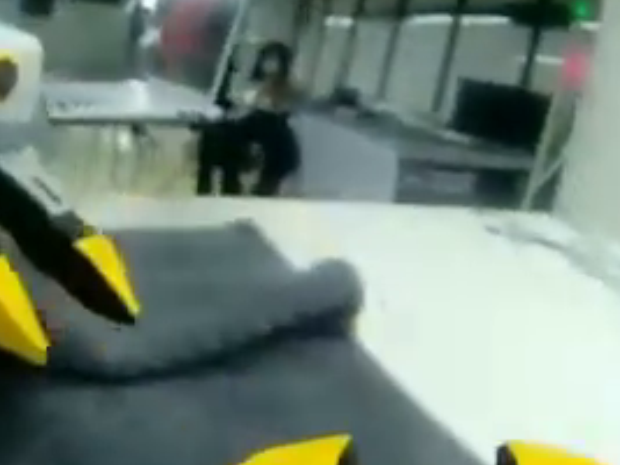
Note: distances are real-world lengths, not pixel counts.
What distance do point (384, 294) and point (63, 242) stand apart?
362mm

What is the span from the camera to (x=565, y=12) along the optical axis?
338.8 centimetres

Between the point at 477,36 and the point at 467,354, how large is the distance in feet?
14.919

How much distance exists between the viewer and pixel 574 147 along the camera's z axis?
2.606 m

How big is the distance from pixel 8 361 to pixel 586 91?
3.038m

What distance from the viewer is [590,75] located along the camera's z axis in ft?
8.150

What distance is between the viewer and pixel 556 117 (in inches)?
101.20

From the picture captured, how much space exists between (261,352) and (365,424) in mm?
102

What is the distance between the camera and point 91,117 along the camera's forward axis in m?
0.619

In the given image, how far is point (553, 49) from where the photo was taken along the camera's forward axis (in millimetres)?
3522

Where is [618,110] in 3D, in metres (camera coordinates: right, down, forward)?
(1.727, -0.702, 2.352)

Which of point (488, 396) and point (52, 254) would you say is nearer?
point (52, 254)

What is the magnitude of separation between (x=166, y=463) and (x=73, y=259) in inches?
4.68

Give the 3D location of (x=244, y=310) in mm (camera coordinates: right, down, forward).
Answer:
(-49, 57, 361)

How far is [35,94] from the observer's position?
0.797ft

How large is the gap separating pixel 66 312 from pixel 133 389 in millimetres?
113

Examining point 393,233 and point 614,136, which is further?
point 614,136

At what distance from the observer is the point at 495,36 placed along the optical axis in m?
4.053

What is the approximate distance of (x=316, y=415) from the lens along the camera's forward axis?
310 millimetres

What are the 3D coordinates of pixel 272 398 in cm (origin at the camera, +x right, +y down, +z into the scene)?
(-2.8, 11.1, 32.1)

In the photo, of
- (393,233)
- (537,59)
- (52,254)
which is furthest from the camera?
(537,59)

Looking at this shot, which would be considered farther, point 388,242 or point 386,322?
point 388,242

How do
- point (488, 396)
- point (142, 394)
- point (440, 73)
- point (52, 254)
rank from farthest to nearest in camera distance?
1. point (440, 73)
2. point (488, 396)
3. point (142, 394)
4. point (52, 254)
